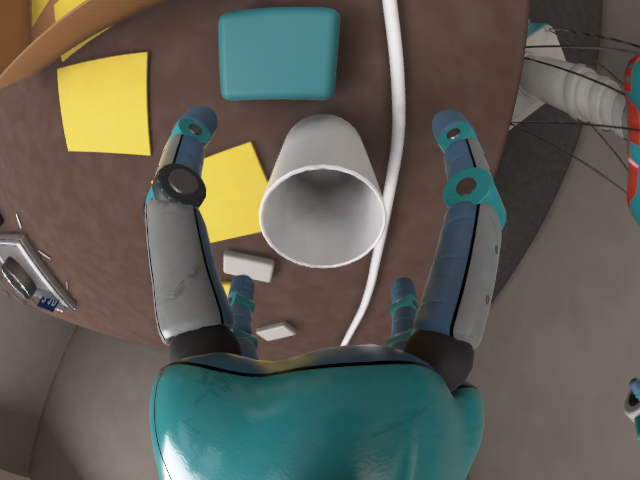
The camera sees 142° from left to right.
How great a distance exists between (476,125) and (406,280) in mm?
263

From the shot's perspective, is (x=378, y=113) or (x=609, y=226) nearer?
(x=378, y=113)

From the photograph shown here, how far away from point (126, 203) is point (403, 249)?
0.489m

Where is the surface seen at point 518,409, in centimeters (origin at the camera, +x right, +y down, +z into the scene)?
(146.5, 125.1, 120.9)

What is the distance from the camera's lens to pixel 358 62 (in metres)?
0.237

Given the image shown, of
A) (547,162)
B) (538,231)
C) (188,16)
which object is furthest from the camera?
(538,231)

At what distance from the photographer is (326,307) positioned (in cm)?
53.3

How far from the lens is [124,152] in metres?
0.293

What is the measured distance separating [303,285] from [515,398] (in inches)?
79.67

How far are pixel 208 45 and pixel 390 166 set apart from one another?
0.269 meters

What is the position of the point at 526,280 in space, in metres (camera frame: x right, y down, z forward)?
(1.478, 0.290, 1.420)

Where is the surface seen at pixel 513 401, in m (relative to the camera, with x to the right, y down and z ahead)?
(1.466, 1.224, 1.293)

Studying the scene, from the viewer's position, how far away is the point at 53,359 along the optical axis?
6.322ft

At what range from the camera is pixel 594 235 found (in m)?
0.823

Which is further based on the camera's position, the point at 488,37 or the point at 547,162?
the point at 547,162

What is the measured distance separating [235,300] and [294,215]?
0.485 feet

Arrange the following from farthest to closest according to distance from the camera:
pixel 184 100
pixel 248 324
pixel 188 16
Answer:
1. pixel 184 100
2. pixel 188 16
3. pixel 248 324

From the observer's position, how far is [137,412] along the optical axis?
75.49 inches

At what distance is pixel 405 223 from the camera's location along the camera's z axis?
0.384 m

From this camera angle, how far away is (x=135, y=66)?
21.5 centimetres

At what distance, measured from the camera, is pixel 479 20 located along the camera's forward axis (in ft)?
0.597

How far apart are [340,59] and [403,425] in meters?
0.306

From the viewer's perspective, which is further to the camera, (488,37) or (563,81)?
(563,81)
